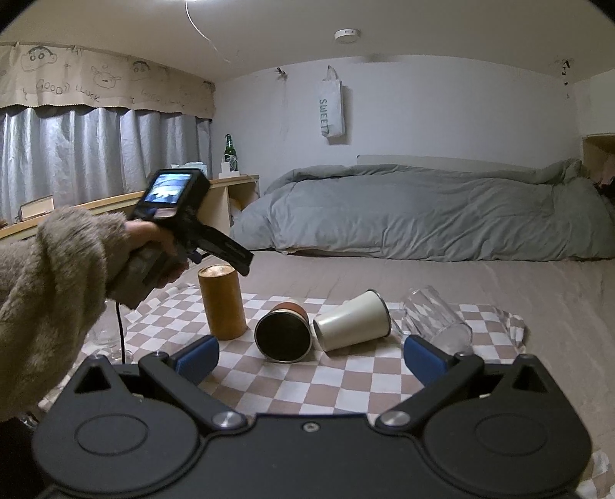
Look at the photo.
### The brown-and-white checked cloth or the tall brown wooden cylinder: which one is farther away from the camera? Reply in plain English.
Of the brown-and-white checked cloth and the tall brown wooden cylinder, the more distant from the viewpoint is the tall brown wooden cylinder.

### What is the longest measurement of the tall brown wooden cylinder? Reply in plain English.
The estimated length of the tall brown wooden cylinder is 134 mm.

